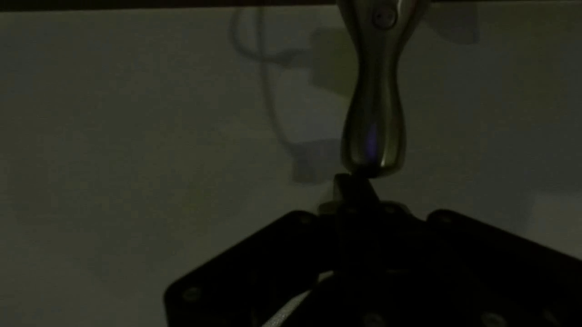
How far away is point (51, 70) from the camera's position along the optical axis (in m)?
0.303

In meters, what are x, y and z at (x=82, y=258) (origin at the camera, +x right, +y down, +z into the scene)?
(-0.183, 0.082, 0.290)

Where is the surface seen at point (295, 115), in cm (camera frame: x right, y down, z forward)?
(0.2, -4.1, 27.6)

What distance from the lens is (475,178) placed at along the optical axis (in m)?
0.258

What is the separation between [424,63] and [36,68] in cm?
34.2

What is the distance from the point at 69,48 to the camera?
30.3 cm

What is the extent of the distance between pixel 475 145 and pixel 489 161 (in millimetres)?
16

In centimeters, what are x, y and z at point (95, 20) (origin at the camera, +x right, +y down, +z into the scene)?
(-17.9, -13.1, 30.2)

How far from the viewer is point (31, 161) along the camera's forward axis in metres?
0.292

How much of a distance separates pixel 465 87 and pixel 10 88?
0.396 metres

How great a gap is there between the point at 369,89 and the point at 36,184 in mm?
296

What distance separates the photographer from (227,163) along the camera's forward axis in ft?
0.906

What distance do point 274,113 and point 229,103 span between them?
4.0 centimetres

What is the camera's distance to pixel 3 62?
0.308 metres

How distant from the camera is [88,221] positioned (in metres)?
0.287

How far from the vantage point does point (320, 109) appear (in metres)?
0.275

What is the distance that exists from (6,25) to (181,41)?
0.171 meters

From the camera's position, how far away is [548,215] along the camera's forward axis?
0.254 m
